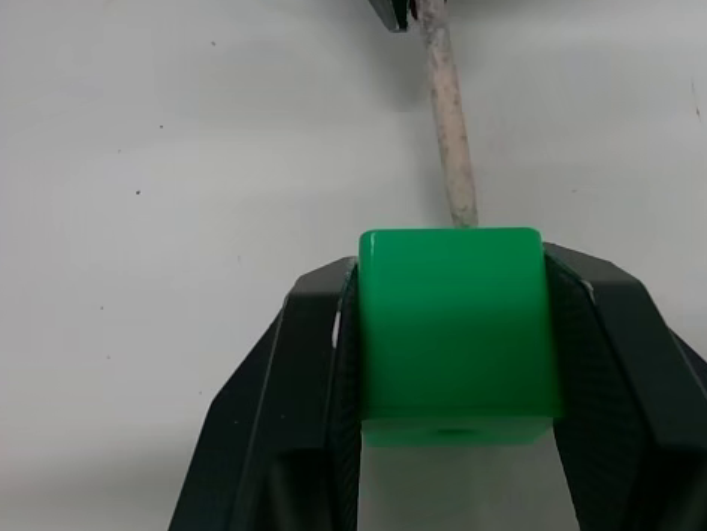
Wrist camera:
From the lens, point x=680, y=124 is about 0.125m away.
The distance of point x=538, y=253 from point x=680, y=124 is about 0.070m.
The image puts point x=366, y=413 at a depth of 0.078m.
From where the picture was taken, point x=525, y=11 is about 0.133m away.
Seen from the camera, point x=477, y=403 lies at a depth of 0.076m.
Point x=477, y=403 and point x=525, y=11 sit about 0.099m from each other.
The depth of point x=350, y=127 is 0.124m.
